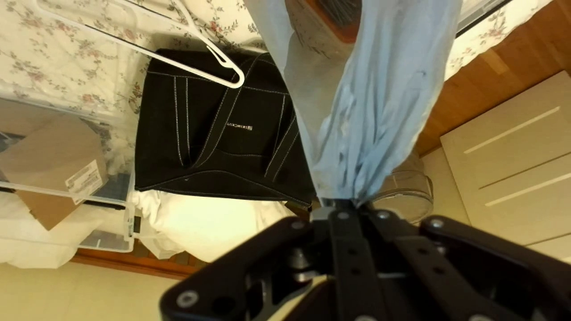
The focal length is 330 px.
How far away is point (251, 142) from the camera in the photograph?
799mm

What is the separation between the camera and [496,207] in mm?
1697

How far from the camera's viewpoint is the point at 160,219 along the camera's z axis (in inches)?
39.22

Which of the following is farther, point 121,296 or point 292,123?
point 121,296

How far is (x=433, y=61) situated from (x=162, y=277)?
5.752 feet

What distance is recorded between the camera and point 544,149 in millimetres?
1620

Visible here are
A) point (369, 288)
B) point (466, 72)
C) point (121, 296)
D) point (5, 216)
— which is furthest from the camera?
point (466, 72)

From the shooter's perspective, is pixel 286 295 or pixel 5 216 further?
pixel 5 216

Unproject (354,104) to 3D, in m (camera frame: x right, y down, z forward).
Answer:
(0.028, -0.024, 0.135)

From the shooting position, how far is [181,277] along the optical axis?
1.637m

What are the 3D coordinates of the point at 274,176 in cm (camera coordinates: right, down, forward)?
(-3.3, 3.5, 81.8)

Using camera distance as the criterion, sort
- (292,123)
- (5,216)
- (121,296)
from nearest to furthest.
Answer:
1. (292,123)
2. (5,216)
3. (121,296)

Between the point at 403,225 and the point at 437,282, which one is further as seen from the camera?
the point at 403,225

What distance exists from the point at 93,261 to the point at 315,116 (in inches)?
64.34

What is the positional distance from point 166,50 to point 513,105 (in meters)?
1.887

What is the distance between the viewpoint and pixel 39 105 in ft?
2.902

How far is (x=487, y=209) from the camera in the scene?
1.730m

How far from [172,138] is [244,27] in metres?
0.305

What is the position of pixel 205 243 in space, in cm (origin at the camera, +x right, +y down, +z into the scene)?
(-27.3, 26.8, 108.5)

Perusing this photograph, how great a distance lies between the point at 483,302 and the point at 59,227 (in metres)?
1.276

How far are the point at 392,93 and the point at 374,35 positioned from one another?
2.5 cm

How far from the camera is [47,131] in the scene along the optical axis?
2.822 ft

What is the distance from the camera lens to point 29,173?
30.97 inches
